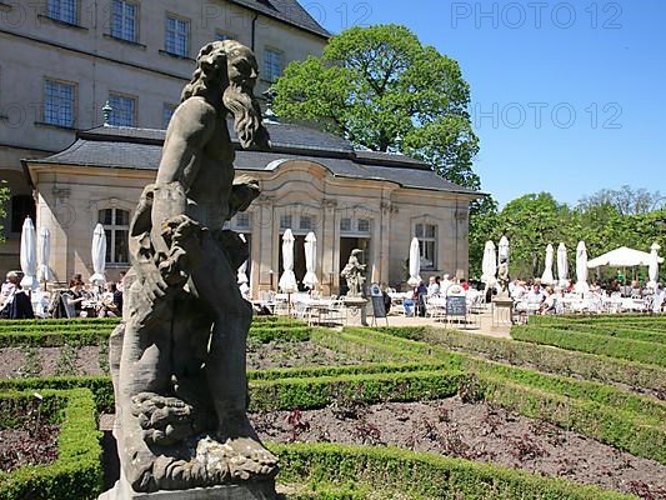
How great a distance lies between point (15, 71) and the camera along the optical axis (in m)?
30.5

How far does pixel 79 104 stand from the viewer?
33094 mm

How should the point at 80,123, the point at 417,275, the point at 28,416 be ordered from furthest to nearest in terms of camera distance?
the point at 80,123 > the point at 417,275 > the point at 28,416

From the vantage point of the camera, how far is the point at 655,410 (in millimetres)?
8521

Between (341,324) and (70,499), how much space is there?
574 inches

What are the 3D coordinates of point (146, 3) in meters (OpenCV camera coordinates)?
(-9.49, -12.58, 35.85)

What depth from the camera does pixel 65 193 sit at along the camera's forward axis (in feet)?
76.4

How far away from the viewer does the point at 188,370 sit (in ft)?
14.3

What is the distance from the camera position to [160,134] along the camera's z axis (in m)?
27.3

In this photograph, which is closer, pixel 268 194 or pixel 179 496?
pixel 179 496

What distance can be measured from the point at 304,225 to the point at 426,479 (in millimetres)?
21042

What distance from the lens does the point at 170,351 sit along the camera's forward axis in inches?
167

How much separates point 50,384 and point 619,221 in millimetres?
39048

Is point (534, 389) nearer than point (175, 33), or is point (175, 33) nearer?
point (534, 389)

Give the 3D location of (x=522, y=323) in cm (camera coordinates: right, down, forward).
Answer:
(581, 224, 2166)

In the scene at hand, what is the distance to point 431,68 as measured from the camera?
3623 cm

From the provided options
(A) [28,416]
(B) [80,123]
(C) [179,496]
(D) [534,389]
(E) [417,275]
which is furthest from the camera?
(B) [80,123]

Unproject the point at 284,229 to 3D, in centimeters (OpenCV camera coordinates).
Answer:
(-182, -77, 2635)

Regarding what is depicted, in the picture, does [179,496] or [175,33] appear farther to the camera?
[175,33]

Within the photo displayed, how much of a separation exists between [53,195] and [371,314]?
11.2m

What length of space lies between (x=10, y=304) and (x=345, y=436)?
11533 mm

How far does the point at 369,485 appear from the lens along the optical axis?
20.1ft

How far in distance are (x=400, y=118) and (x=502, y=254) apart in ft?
51.0
